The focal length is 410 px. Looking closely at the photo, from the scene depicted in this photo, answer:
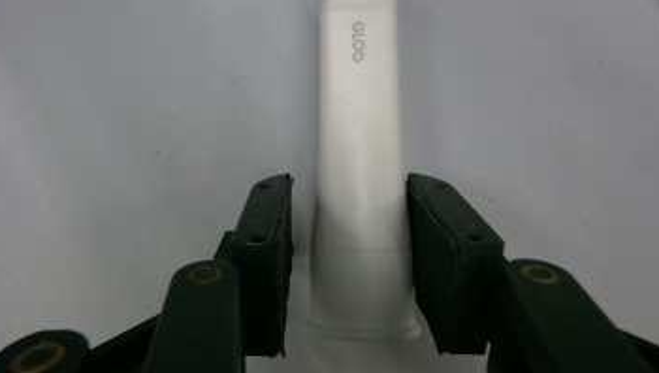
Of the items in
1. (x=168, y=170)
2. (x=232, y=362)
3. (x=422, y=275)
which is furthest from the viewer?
(x=168, y=170)

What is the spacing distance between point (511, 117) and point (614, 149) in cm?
3.0

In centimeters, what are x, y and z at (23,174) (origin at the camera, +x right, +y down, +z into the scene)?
(-8.8, -0.3, 11.3)

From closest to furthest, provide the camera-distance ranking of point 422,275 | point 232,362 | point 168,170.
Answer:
point 232,362 < point 422,275 < point 168,170

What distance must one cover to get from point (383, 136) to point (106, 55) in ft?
0.29

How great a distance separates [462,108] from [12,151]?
0.428 feet

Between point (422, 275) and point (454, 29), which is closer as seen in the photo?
point (422, 275)

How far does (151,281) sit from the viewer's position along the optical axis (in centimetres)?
11.0

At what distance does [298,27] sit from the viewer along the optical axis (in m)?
0.12

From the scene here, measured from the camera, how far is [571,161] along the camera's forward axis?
116 millimetres

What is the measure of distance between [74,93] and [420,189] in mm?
103

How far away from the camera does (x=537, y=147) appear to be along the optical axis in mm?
116

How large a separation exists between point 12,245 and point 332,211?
9.5cm

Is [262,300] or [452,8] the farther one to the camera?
[452,8]

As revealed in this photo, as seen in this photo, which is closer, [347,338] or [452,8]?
[347,338]

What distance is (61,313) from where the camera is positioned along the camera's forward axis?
0.11m

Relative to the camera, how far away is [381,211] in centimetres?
8.0

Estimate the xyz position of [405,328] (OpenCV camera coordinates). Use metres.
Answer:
(0.014, 0.027, 0.079)

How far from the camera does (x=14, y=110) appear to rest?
0.380 feet

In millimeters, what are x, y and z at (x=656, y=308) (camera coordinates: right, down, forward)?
(86, 32, 111)

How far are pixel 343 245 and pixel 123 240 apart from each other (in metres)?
0.07

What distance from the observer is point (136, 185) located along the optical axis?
0.11 m

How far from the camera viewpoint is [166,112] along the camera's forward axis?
0.382 ft
